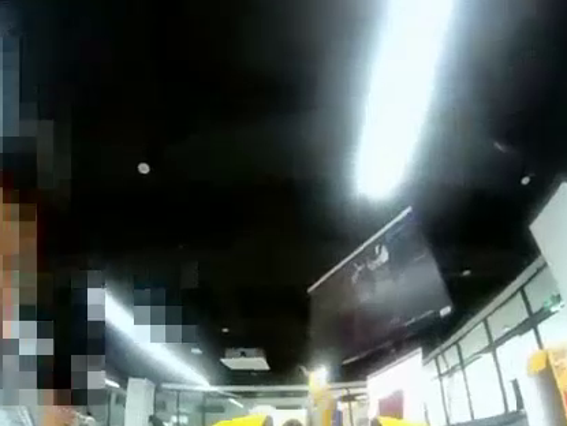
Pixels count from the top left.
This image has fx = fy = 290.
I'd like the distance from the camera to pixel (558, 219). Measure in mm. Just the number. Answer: 1901
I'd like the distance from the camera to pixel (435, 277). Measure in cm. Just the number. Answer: 65.3
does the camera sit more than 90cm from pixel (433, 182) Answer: yes
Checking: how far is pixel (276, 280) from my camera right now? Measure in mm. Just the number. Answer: 3225
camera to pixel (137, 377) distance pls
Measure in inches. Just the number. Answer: 182.0
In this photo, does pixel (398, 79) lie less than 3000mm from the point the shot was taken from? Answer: yes
